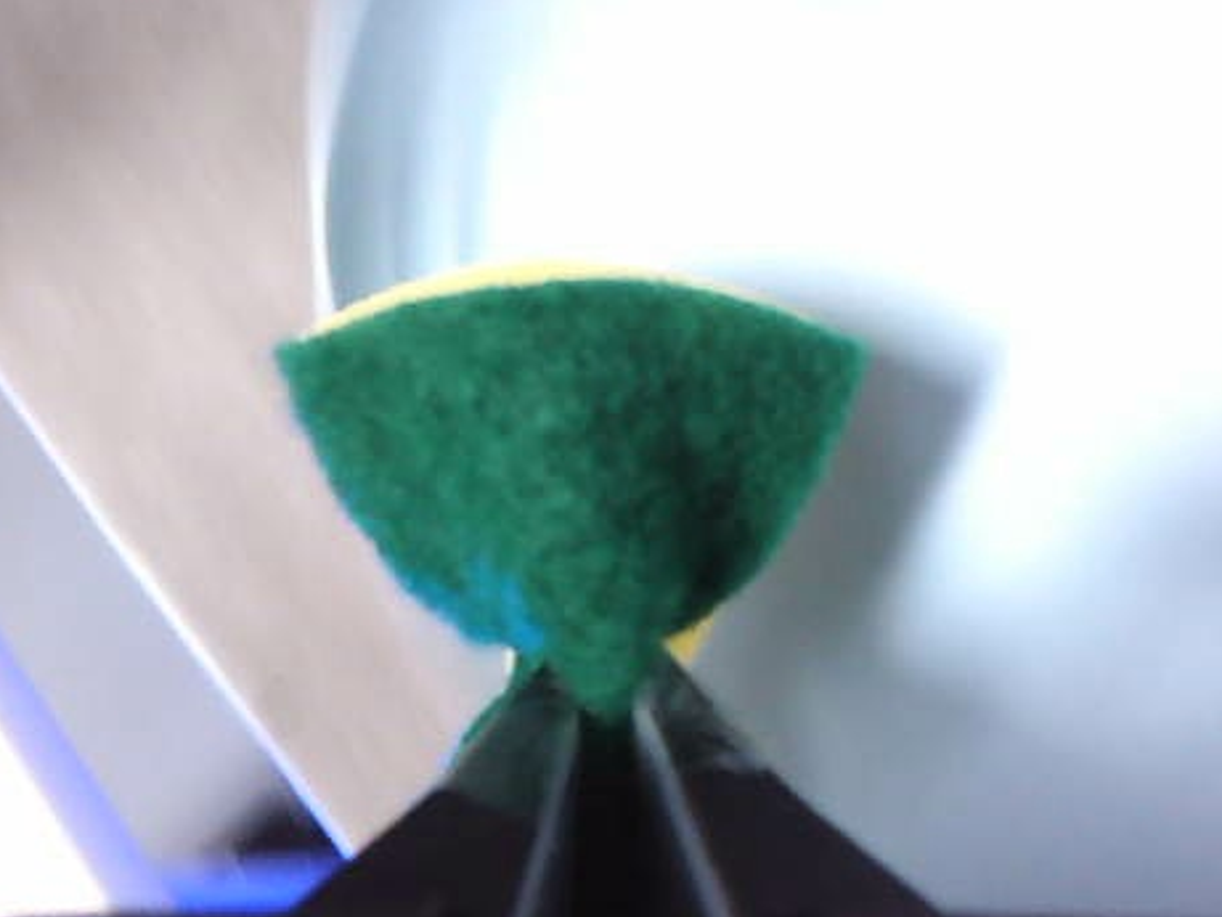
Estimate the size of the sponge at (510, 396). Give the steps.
Physical span ≈ 5.5 cm
Opposite edges: (366, 308), (768, 555)
Span in pixels = √((768 − 366)² + (555 − 308)²) = 472 px
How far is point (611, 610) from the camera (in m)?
0.123
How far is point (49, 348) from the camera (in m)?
0.298
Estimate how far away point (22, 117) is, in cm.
31.6
